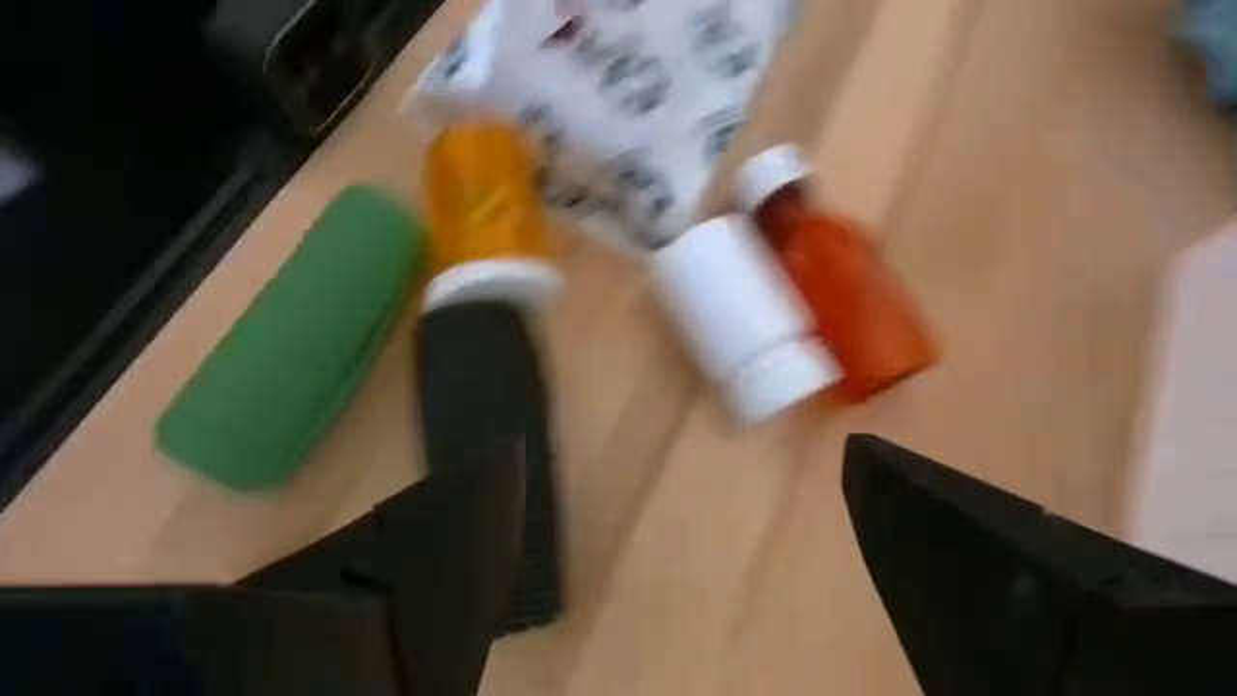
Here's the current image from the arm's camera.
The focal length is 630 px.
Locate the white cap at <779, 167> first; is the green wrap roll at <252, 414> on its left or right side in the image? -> left
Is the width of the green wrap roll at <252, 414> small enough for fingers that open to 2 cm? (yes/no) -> no
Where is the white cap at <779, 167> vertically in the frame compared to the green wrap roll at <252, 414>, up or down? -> up
